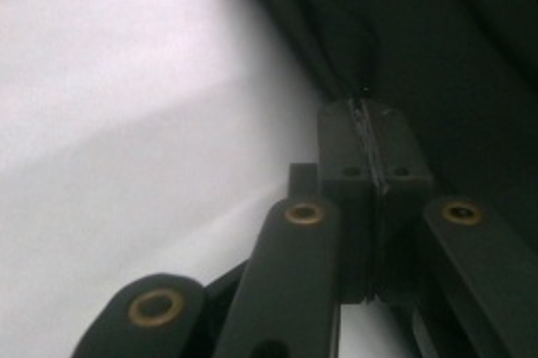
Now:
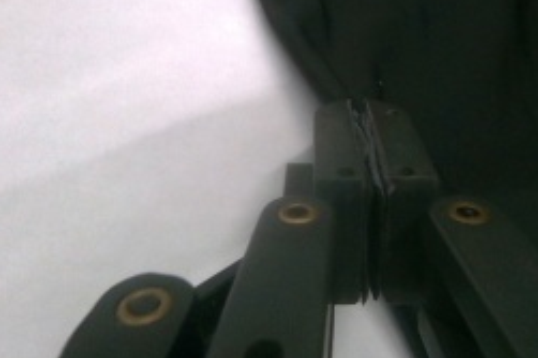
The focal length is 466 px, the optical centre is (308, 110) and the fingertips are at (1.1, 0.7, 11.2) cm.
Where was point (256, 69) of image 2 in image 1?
[242, 60]
